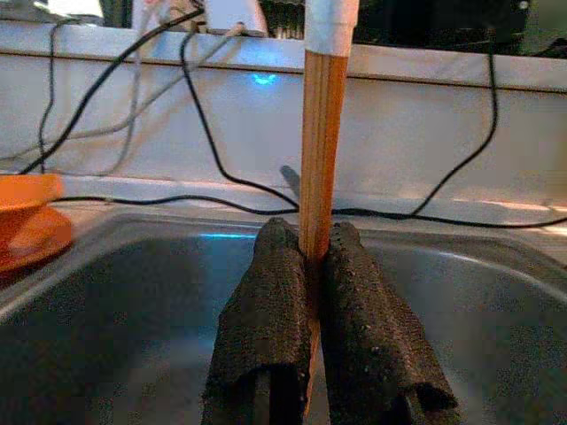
- Judge whether the surface at (311, 58) lies more than 0.04 meters away from the camera. True or false?
- True
- Judge whether the surface at (510, 276) lies more than 0.2 meters away from the camera. True or false?
- True
- Judge whether the surface at (58, 33) lies more than 0.6 meters away from the camera. True or false?
- False
- Judge whether the surface at (130, 112) lies more than 0.3 meters away from the camera. True or false?
- True
- Judge whether the surface at (11, 138) lies more than 0.2 meters away from the camera. True or false?
- True
- Judge whether the surface at (397, 171) lies more than 1.1 meters away from the camera. True or false?
- False
- What distance is the surface at (488, 281) from the camera at? Answer in a sentence.
- The depth of the surface at (488, 281) is 0.395 meters.
- Work out how far the surface at (397, 171) is from the surface at (488, 281). Answer in a sentence.
- The straight-line distance between the surface at (397, 171) and the surface at (488, 281) is 0.188 meters.
